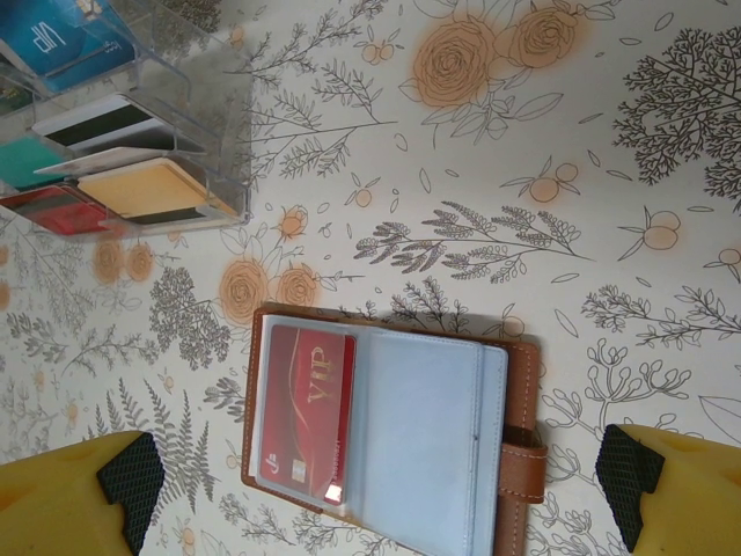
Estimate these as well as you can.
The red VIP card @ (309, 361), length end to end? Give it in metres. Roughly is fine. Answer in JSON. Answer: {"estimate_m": 0.08}
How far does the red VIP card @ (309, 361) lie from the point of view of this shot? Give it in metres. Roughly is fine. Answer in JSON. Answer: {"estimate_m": 0.24}
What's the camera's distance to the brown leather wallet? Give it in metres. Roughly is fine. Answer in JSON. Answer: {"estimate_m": 0.18}
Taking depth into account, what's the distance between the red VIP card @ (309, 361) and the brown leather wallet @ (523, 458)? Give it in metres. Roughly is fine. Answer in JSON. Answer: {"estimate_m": 0.11}
